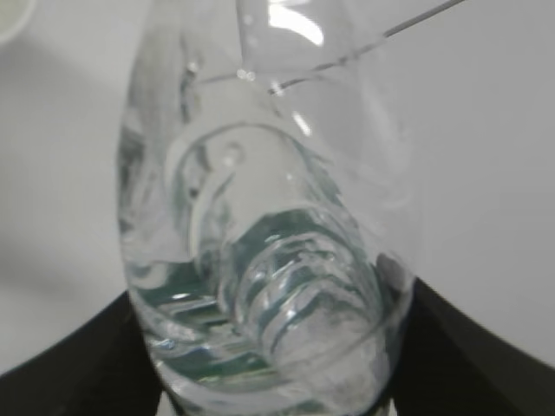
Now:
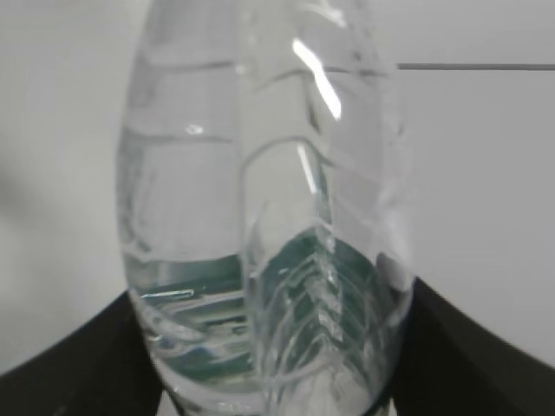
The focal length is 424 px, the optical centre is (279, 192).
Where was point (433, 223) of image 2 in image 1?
[484, 162]
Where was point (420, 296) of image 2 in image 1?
on the gripper
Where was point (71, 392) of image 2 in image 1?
on the gripper
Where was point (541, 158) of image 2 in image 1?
out of view
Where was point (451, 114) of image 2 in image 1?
[460, 49]
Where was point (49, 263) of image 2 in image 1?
hidden
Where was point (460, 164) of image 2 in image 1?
[490, 92]
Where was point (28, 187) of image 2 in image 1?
[94, 278]
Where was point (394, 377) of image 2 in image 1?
on the gripper
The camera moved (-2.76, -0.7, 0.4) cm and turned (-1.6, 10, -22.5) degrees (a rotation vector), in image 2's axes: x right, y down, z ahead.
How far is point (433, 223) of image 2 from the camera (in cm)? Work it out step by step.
Same point in image 1: (484, 162)
Lens distortion: small
Corrected for the turn = (484, 162) rotated by (1.6, -10, 22.5) degrees = (399, 214)
Parallax in x = 399 - 433 = -34 px
Pixels from centre = 399 - 279 = 120 px
Depth = (focal length * move right - pixels from centre * move ahead) / parallax = (424 * (-2.76) - 120 * 0.4) / (-34) = (-1170.24 - 48) / (-34) = -1218.24 / (-34) = 35.8 cm
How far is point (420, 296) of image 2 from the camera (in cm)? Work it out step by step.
Same point in image 1: it moves with the camera, so can't triangulate
Depth ≈ 9.5 cm
